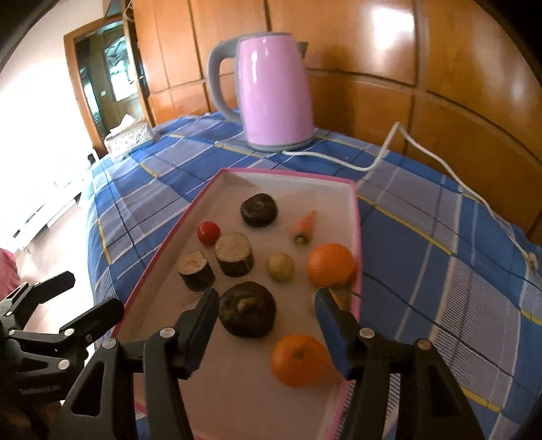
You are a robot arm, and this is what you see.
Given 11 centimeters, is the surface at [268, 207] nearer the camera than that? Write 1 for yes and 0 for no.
0

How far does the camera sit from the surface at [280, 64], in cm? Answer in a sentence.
The surface at [280, 64] sits 25.9 centimeters from the camera.

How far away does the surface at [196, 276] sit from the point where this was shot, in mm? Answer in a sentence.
From where the picture was taken, the surface at [196, 276] is about 174 millimeters away.

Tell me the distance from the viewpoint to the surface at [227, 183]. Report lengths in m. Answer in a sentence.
The surface at [227, 183] sits 0.291 meters from the camera.

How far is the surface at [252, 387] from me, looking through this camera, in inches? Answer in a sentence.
The surface at [252, 387] sits 4.9 inches from the camera.

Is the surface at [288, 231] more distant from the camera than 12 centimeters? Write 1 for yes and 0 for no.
1

